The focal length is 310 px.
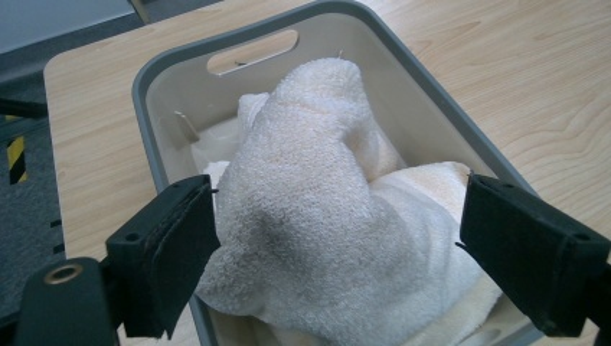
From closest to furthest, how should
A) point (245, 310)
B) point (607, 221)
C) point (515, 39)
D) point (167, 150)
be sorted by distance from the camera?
1. point (245, 310)
2. point (167, 150)
3. point (607, 221)
4. point (515, 39)

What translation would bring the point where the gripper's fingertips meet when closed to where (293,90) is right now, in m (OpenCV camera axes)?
(-0.015, -0.040, 0.014)

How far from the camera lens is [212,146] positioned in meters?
0.298

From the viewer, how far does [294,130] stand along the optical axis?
0.373ft

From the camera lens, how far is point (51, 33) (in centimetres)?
116.3

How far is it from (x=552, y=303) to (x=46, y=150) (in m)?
1.310

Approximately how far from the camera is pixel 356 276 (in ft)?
0.361

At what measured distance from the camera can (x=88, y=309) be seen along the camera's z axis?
5.2 cm

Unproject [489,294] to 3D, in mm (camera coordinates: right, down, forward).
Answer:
(101, 67, 169)

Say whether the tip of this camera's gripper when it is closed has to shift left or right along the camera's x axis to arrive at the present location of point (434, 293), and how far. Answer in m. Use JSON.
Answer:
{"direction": "right", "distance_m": 0.045}

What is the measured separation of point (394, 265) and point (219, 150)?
0.731 ft

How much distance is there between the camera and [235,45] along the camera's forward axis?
251 millimetres

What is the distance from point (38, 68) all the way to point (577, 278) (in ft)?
5.272

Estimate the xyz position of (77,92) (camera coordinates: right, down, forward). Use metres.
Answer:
(-0.249, -0.087, 0.339)

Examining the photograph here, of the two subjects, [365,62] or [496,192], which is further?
[365,62]

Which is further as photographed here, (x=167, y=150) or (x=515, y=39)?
(x=515, y=39)

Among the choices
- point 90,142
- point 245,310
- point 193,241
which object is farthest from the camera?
point 90,142

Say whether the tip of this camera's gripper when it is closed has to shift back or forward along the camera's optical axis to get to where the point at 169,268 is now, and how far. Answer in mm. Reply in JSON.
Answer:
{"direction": "back", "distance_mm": 44}

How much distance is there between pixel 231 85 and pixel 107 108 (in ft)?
0.486

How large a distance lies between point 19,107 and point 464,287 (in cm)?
135.4

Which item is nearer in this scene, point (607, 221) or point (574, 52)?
point (607, 221)

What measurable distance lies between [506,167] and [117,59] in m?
0.402

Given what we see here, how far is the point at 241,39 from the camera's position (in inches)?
9.78

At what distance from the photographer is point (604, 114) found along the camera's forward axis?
0.304 meters

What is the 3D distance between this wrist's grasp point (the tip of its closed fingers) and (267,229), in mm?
29

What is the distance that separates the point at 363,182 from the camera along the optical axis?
0.358ft

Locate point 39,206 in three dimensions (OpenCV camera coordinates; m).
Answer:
(-0.794, 0.104, 0.928)
